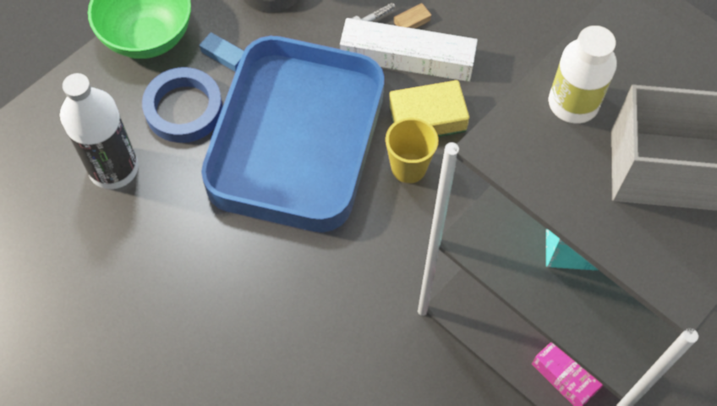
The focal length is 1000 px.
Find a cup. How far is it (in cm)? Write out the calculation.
Position in the image: (411, 146)
Edges: (407, 117), (419, 180)
Size in the image = √((419 − 407)² + (180 − 117)²) = 64 px
Real size ≈ 8.5 cm
Depth = focal length × real size / size in the image = 1000 × 8.5 / 64 = 132.8 cm
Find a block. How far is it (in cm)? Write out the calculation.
Position in the image: (221, 51)
Edges: (203, 40), (239, 61)
Size in the image = √((239 − 203)² + (61 − 40)²) = 42 px
Real size ≈ 6.2 cm
Depth = focal length × real size / size in the image = 1000 × 6.2 / 42 = 147.6 cm
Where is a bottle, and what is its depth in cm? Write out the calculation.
Position in the image: (583, 75)
Edges: (559, 65), (609, 83)
Size in the image = √((609 − 559)² + (83 − 65)²) = 53 px
Real size ≈ 4.5 cm
Depth = focal length × real size / size in the image = 1000 × 4.5 / 53 = 84.9 cm
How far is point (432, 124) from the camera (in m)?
1.33
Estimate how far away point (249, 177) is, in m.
1.33
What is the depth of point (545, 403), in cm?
119.3
